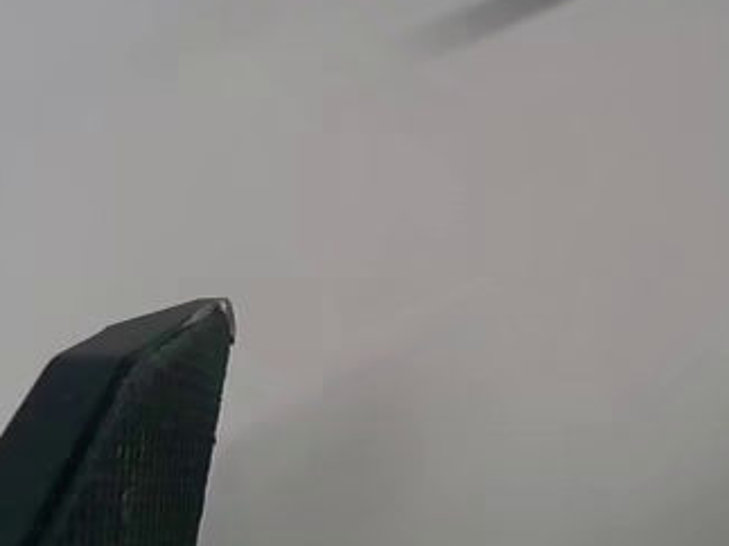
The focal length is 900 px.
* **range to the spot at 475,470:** 11.5 cm
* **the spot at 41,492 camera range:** 6.6 cm
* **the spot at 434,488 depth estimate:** 11.3 cm
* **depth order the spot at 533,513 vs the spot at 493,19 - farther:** the spot at 493,19
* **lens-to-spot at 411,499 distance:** 11.1 cm
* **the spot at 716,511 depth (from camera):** 10.7 cm
